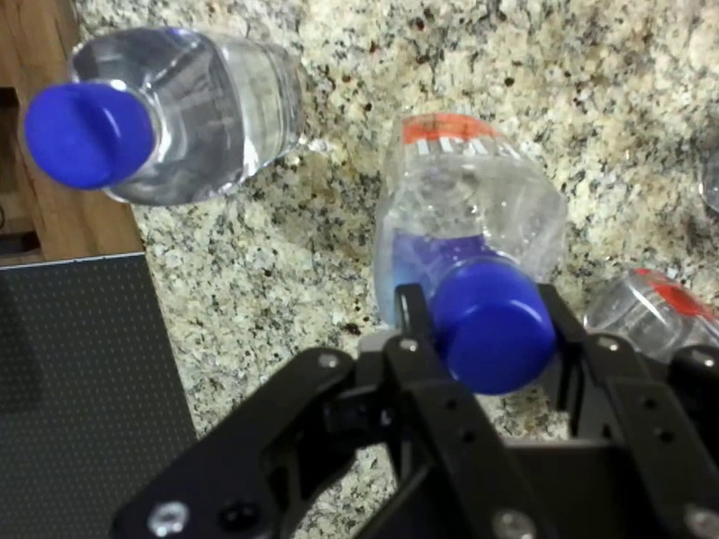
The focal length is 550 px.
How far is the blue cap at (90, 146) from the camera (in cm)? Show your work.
Actual span ≈ 3.0 cm
Endpoints: (90, 83), (90, 189)
Span in the image = 189 − 83 = 106 px
Distance = focal length × actual span ÷ span in the image = 550 × 3.0 ÷ 106 = 15.6 cm
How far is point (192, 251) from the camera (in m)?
0.362
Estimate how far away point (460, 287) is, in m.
0.140
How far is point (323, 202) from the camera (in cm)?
34.5
